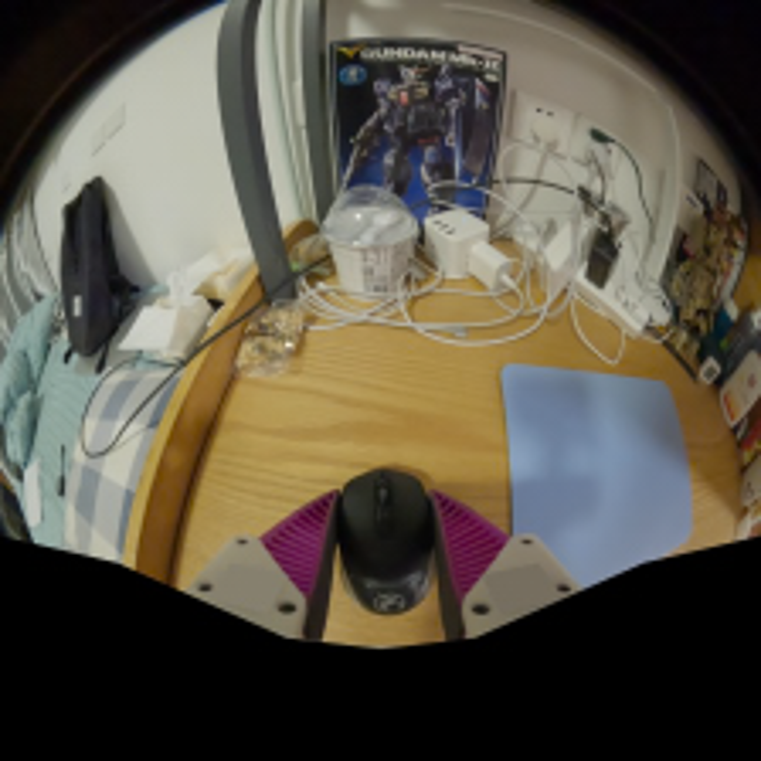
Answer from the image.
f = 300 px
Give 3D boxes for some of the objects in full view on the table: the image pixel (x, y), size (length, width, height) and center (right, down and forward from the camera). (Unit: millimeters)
1. clear plastic bag: [270, 341], [75, 62, 24], [-104, -38, 271] mm

